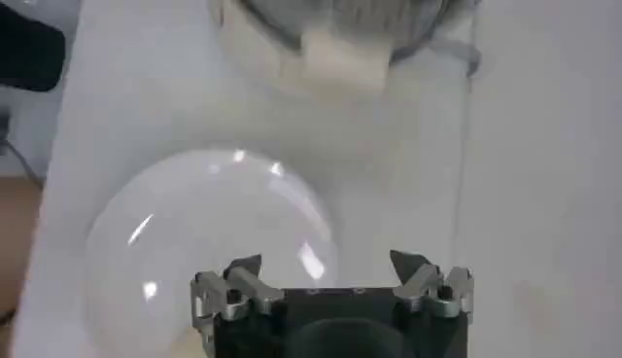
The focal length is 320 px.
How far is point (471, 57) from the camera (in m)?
0.567
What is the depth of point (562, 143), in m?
0.512
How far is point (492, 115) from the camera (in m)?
0.526
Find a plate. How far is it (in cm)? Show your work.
Location: (194, 233)
Endpoints: (87, 286), (316, 195)
Apparent span = sqrt((316 - 87)**2 + (286 - 195)**2) = 246 px
Physical span ~ 29.7 cm
Depth = focal length * physical span / apparent span = 320 * 29.7 / 246 = 38.6 cm
